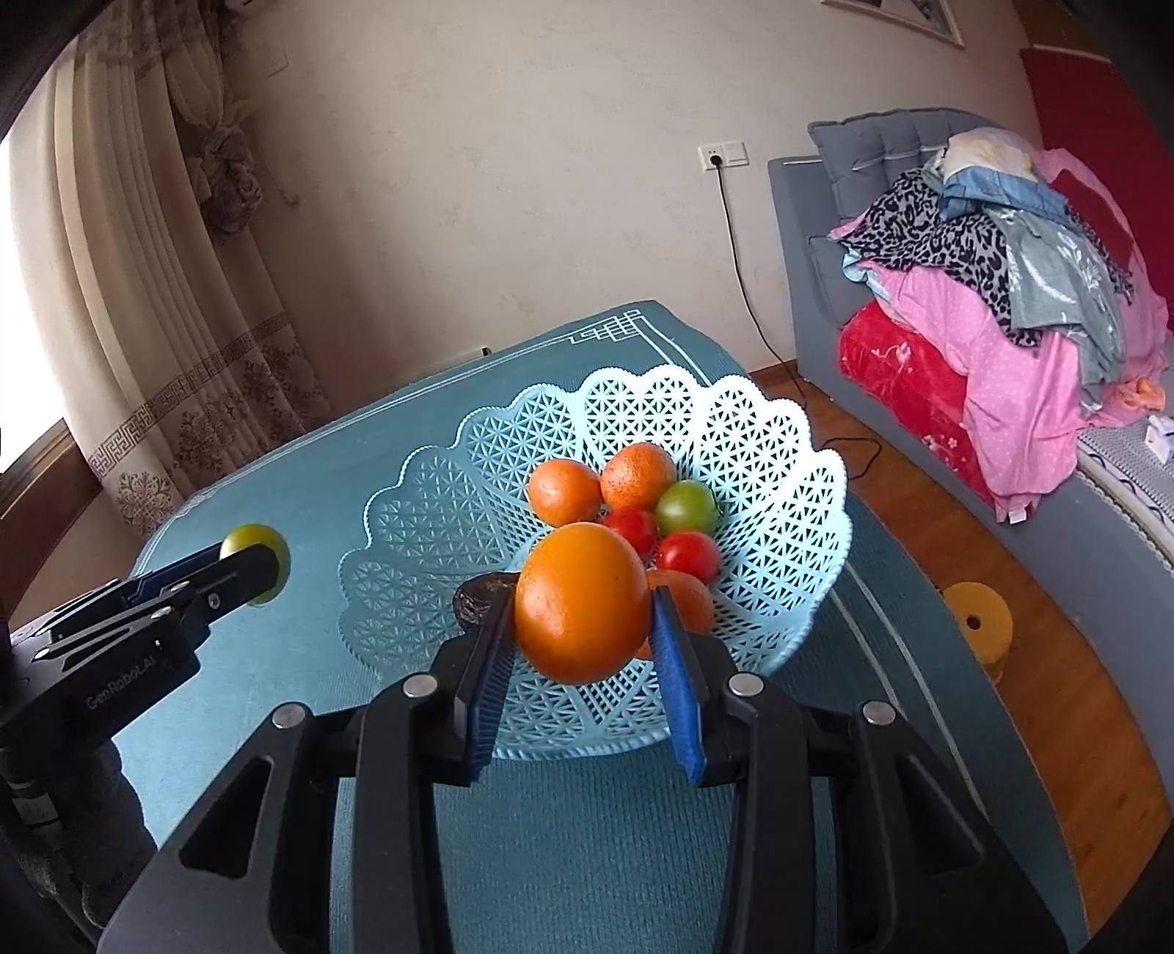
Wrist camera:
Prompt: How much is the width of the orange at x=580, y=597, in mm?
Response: 35 millimeters.

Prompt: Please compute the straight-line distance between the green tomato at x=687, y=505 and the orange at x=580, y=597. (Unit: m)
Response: 0.109 meters.

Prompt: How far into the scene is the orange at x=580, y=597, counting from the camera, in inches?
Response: 4.2 inches.

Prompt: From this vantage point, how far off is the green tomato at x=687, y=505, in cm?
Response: 20.2 centimeters.

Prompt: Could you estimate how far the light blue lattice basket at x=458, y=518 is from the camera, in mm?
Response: 243 millimeters.

